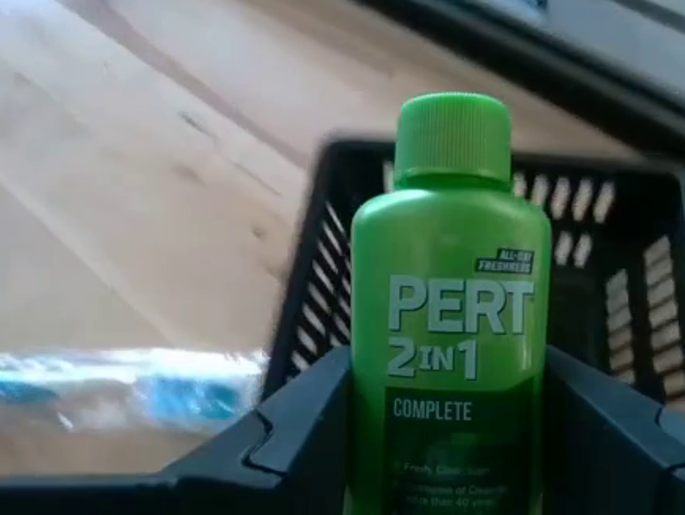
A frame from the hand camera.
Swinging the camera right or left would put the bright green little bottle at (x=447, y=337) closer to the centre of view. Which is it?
right
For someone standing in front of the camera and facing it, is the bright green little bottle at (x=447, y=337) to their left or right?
left
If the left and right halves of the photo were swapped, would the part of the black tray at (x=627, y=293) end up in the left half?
yes
